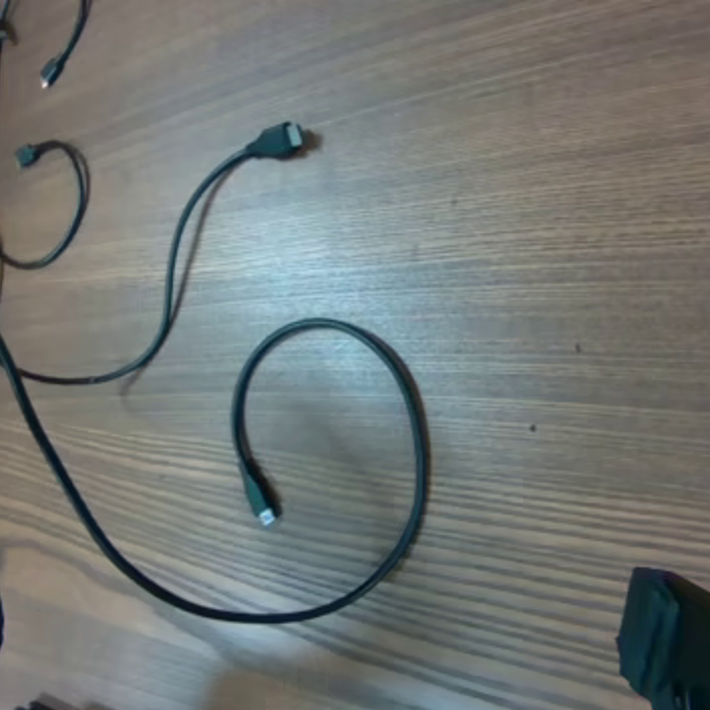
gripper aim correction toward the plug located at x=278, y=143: 1.3 inches left, then 0.8 inches up
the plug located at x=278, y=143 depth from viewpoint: 17.9 inches
